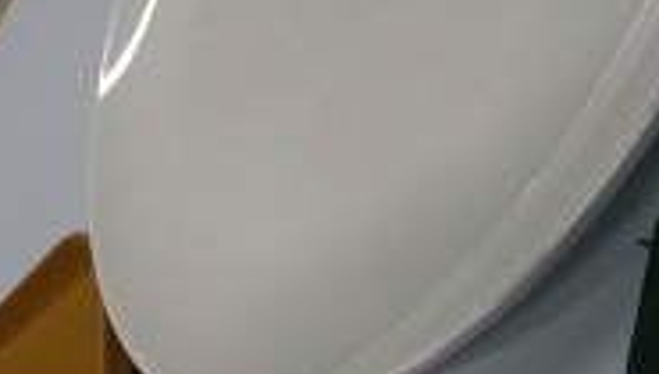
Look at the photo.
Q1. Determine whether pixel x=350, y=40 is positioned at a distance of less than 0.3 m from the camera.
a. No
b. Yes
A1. b

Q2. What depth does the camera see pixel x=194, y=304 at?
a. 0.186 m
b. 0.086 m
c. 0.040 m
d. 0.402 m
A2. a

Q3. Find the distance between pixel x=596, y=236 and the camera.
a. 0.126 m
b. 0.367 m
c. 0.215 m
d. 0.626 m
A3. a

